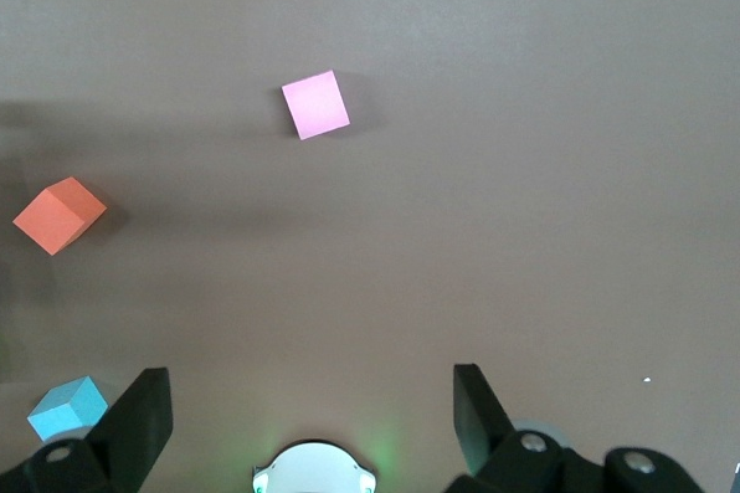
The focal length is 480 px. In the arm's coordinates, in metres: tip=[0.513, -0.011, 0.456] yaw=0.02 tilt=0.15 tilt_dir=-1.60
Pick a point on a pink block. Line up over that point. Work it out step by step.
Pink block: at (313, 98)
Where the gripper would land: (335, 148)
Offset right in the picture ≈ -0.023 m
Offset up in the picture ≈ 0.067 m
Picture right, in the arm's axes = (cos(yaw), sin(yaw)) = (cos(0.02), sin(0.02)) = (1.000, 0.020)
Picture up, in the arm's axes = (-sin(yaw), cos(yaw)) = (-0.020, 1.000)
Move = offset right × picture right + offset up × picture up = -0.023 × (1.000, 0.020) + 0.067 × (-0.020, 1.000) = (-0.024, 0.067) m
Goal = tip + move = (0.513, -0.011) + (-0.024, 0.067) = (0.489, 0.056) m
Distance to move = √((-0.024)² + 0.067²) = 0.071 m
Already lined up (within 0.02 m)? 0.071 ≥ 0.02, so no
